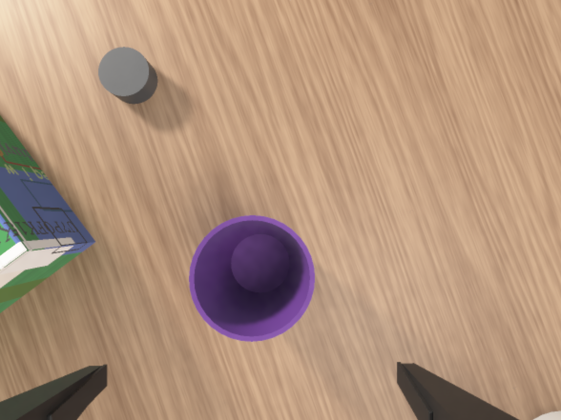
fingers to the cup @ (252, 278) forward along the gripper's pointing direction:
172 mm
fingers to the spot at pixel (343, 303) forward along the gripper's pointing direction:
176 mm
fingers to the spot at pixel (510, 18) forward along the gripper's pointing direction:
193 mm
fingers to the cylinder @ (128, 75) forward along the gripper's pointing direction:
164 mm
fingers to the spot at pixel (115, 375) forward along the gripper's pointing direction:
169 mm
